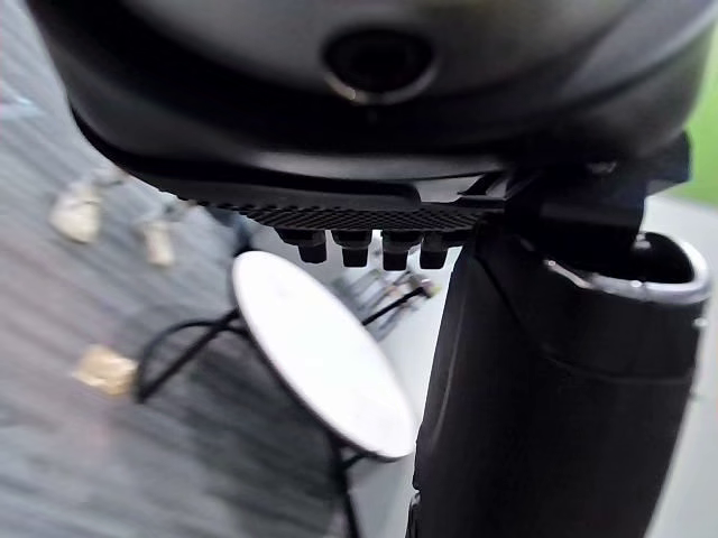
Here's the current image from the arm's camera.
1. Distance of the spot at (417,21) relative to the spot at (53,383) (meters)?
The spot at (53,383) and the spot at (417,21) sit about 0.95 m from each other.
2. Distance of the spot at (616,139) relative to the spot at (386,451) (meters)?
The spot at (386,451) and the spot at (616,139) sit about 0.87 m from each other.
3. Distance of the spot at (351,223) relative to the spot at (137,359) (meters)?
The spot at (137,359) and the spot at (351,223) sit about 1.03 m from each other.
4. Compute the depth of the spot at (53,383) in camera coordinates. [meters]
The distance between the lens and the spot at (53,383) is 0.68 m.
